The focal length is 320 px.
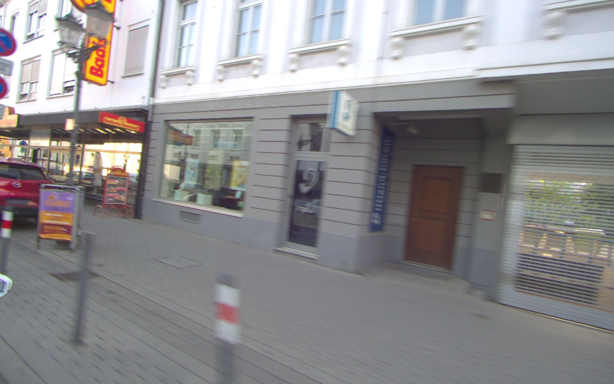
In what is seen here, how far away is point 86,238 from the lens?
7150 mm

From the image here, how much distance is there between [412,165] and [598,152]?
140 inches

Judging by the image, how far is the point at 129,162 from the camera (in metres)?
17.6

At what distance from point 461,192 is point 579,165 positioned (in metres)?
2.23

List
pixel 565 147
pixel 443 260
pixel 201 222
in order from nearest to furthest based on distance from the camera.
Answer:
pixel 565 147
pixel 443 260
pixel 201 222

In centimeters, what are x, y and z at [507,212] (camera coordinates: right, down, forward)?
(431, 26, 684)

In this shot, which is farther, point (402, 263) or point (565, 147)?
point (402, 263)

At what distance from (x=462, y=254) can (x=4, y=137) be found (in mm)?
27106

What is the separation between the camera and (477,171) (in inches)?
288

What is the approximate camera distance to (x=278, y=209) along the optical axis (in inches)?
306

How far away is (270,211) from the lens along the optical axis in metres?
7.94

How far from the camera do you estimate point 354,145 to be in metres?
6.77

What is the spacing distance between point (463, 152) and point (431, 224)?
183 cm

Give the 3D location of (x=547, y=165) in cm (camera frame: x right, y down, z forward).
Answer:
(498, -70, 658)

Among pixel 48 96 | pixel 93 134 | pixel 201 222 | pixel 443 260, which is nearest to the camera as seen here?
pixel 443 260

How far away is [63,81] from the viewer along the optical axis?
14.9 m

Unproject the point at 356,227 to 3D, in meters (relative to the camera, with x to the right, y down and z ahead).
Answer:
(1.01, 0.54, 6.68)

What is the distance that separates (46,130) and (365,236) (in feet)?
46.3

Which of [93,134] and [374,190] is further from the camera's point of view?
[93,134]

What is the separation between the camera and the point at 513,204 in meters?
6.87

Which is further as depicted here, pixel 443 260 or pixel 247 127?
pixel 247 127

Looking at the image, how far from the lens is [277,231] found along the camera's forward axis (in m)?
7.75

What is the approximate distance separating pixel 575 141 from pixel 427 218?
10.7 ft
